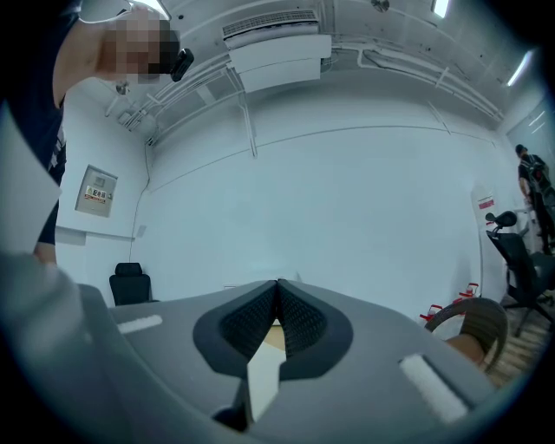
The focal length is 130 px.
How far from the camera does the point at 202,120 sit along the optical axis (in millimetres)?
1443

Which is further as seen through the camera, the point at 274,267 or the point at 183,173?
the point at 183,173

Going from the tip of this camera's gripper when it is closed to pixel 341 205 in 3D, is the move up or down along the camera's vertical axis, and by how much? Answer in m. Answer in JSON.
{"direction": "up", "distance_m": 0.148}

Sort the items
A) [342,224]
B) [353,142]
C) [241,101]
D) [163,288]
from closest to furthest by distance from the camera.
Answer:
[342,224]
[353,142]
[163,288]
[241,101]

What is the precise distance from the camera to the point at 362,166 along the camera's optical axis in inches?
37.54

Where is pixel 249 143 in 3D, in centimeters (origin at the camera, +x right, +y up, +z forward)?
(-28.5, 74.4, 119.7)

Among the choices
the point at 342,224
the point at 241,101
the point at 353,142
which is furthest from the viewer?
the point at 241,101

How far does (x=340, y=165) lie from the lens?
99.3cm

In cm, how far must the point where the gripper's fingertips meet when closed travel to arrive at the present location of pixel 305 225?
88.3

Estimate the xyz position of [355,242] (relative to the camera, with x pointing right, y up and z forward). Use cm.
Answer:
(57.1, -18.1, 86.6)

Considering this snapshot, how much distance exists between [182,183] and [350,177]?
1.735 m

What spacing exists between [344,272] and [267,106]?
188.8 cm

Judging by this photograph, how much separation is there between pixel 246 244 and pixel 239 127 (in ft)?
4.235

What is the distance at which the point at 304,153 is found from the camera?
1071 millimetres

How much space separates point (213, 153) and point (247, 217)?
0.865 m

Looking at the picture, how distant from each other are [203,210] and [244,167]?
0.572 m

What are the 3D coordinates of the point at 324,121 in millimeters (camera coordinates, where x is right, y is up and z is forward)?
(471, 961, 1101)

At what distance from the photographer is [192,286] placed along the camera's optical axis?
1.052 metres

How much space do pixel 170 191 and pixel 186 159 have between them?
1.425 feet

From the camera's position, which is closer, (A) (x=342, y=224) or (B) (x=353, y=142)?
(A) (x=342, y=224)

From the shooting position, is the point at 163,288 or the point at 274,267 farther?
the point at 163,288

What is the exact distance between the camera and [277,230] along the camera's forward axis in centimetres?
99.7

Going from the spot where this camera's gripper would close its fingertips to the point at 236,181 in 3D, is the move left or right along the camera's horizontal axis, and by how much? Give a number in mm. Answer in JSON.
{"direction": "left", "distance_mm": 373}

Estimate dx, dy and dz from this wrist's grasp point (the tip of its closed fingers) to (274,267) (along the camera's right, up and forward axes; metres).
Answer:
(-0.018, -0.323, 0.841)

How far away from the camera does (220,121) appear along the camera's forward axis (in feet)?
4.484

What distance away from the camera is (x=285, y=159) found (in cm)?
109.4

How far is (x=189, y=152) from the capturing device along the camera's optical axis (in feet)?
4.524
